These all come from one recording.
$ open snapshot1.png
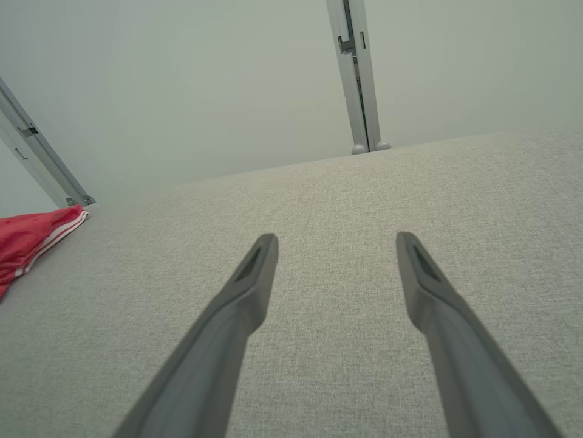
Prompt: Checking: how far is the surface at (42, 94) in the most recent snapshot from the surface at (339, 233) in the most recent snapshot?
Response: ~105.0 cm

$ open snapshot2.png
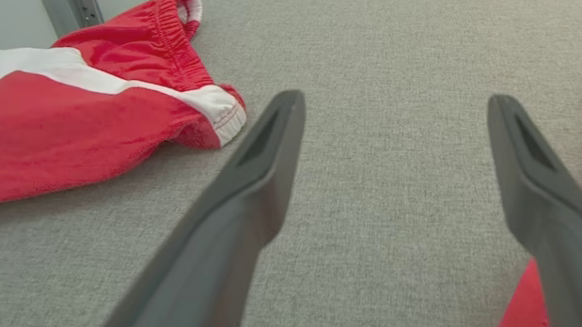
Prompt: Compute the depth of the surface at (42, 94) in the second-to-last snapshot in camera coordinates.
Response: ~91.6 cm

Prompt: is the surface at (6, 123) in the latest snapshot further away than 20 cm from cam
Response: yes

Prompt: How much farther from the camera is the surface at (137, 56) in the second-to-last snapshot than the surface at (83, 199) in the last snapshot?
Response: 52.4 cm

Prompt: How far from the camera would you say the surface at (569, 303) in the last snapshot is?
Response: ~6.4 cm

